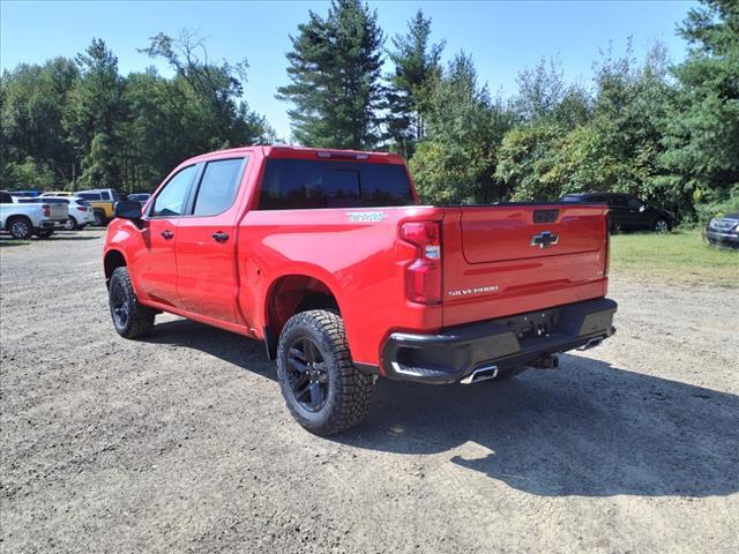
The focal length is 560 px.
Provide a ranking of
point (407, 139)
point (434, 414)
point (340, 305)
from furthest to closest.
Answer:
point (407, 139) → point (434, 414) → point (340, 305)

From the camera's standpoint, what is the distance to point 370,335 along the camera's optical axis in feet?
11.0

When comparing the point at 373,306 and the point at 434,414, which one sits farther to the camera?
the point at 434,414

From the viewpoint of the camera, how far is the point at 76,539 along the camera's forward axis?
8.93 ft

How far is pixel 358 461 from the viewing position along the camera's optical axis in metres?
3.48

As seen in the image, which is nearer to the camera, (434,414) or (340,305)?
(340,305)

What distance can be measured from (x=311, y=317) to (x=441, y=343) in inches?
42.6

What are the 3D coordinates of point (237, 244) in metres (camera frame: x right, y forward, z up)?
(-1.04, 4.40, 0.26)

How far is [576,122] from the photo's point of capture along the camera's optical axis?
1208 inches

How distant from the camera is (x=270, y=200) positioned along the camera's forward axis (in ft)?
14.9

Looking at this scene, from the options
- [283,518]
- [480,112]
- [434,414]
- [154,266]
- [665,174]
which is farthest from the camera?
[480,112]

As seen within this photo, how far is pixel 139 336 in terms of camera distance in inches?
256

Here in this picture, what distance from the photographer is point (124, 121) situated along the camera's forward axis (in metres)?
57.0

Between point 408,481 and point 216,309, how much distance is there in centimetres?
244

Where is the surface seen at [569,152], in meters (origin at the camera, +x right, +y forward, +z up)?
(7.79, 21.80, 4.82)

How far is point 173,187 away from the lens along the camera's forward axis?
5594mm

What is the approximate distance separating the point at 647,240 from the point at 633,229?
3.25m

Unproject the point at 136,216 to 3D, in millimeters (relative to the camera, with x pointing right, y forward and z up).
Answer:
(-2411, 5812, 628)

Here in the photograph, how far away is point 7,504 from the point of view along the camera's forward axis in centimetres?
305

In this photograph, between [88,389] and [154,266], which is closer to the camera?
[88,389]

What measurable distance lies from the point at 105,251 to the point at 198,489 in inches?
177

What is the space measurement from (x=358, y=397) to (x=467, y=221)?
1342 millimetres

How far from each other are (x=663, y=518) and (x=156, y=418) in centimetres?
335
